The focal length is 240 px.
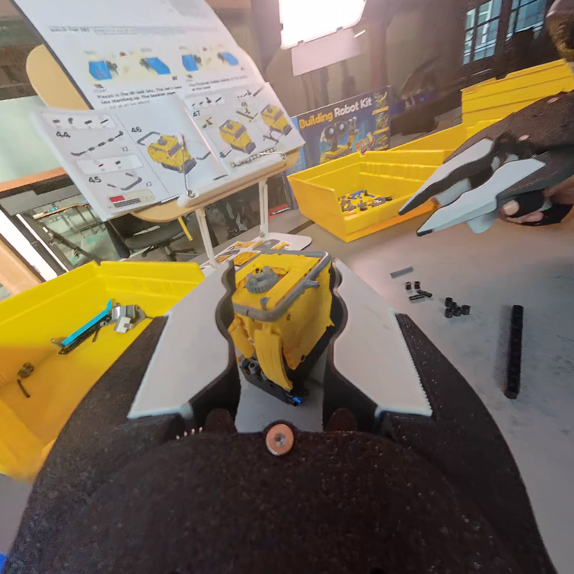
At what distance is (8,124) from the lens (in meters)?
2.475

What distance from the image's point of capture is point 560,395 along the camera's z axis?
0.563 feet

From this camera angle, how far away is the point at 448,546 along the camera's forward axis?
0.128 ft

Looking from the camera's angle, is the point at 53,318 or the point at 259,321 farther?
the point at 53,318

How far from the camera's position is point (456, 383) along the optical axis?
6.8 cm

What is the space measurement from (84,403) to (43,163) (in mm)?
4007

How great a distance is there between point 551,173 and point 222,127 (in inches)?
15.91

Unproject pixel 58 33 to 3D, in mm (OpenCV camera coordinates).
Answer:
(-278, -309, 293)

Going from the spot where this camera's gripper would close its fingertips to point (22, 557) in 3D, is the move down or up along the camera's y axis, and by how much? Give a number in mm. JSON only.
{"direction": "down", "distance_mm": 59}

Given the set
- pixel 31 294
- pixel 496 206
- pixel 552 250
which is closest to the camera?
pixel 496 206

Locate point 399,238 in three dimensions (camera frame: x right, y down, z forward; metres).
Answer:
(0.195, -0.085, 0.417)

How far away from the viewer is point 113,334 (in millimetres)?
392

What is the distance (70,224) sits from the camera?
4.127 meters

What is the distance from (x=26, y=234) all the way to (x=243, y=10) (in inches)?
117.80

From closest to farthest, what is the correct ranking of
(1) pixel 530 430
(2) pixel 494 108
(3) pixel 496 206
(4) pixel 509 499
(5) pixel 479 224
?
(4) pixel 509 499 → (1) pixel 530 430 → (3) pixel 496 206 → (5) pixel 479 224 → (2) pixel 494 108

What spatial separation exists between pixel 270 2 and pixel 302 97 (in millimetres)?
187

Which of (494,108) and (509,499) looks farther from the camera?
(494,108)

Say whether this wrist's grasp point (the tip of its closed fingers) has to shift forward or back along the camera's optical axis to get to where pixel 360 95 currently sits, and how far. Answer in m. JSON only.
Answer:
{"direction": "forward", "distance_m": 0.462}

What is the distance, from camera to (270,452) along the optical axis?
0.166 feet

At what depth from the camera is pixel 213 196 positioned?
1.198ft

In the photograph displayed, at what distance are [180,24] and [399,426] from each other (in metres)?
0.591

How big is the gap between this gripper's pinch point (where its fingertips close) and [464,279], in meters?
0.258

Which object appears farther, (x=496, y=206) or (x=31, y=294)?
(x=31, y=294)

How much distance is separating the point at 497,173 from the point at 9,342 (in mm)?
629

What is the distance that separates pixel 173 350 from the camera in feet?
0.255

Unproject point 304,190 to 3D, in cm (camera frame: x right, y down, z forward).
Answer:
(3.9, -21.8, 54.3)

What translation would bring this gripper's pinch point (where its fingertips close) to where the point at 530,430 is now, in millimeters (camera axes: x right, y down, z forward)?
(162, 110, 8)
